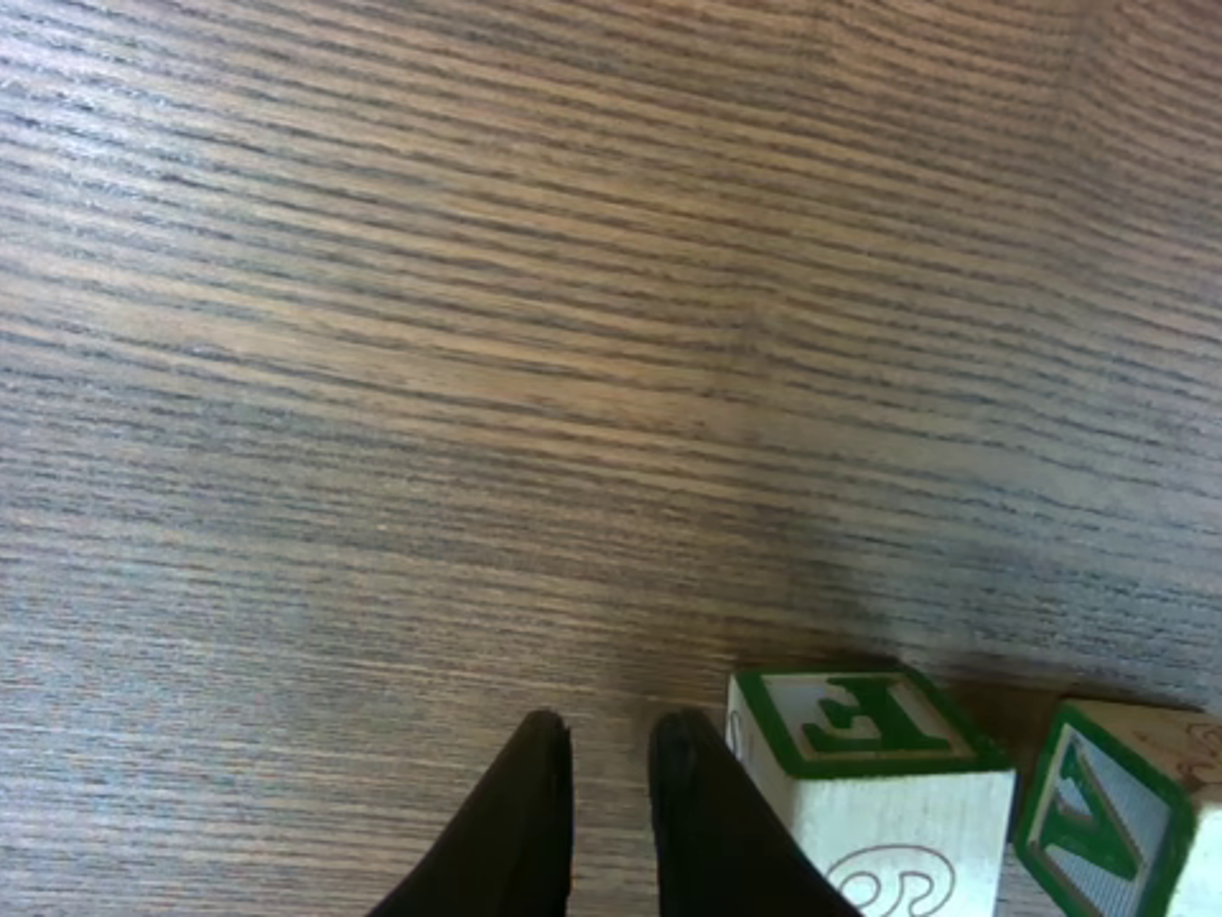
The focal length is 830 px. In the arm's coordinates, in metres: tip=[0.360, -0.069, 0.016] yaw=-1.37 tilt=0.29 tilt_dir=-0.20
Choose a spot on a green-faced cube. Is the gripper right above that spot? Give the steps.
Green-faced cube: at (879, 773)
Spot straight below the gripper: (596, 653)
Error right in the image ≈ 0.033 m
Error up in the image ≈ -0.007 m
Image right, in the arm's axes = (cos(yaw), sin(yaw)) = (cos(-1.37), sin(-1.37)) = (0.199, -0.980)
Image up, in the arm's axes = (-sin(yaw), cos(yaw)) = (0.980, 0.199)
Move = error right × image right + error up × image up = 0.033 × (0.199, -0.980) + (-0.007) × (0.980, 0.199) = (0.000, -0.034) m
Target = tip + move = (0.360, -0.069) + (0.000, -0.034) = (0.360, -0.103) m
Distance to move = √(0.000² + (-0.034)²) = 0.034 m
Lined up (within 0.02 m)? 0.034 ≥ 0.02, so no
